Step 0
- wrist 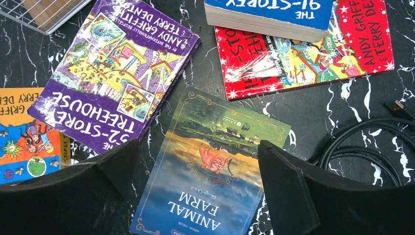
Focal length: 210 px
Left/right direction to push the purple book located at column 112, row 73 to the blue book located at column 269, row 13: right.
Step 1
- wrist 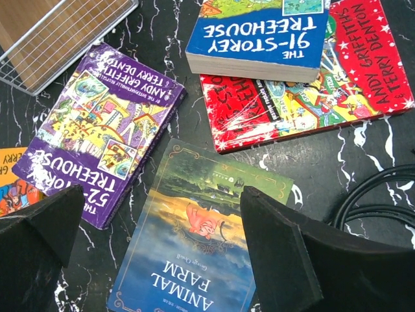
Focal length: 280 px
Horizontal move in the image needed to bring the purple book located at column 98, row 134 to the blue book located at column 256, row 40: right.
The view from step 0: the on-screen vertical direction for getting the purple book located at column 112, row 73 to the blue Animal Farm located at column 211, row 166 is down
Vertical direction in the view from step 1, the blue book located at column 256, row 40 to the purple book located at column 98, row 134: down.
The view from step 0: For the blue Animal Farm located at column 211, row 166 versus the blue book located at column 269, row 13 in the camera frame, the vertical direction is down.
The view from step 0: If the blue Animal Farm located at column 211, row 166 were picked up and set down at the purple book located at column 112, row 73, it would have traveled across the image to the left.
